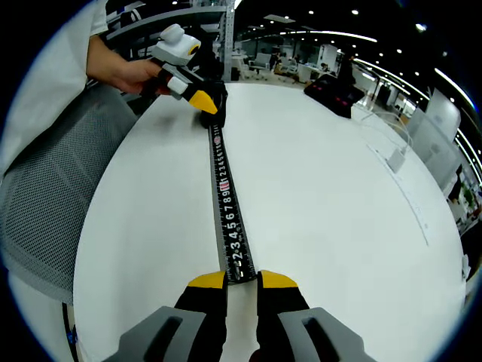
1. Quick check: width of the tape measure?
I'd put it at 0.026 m.
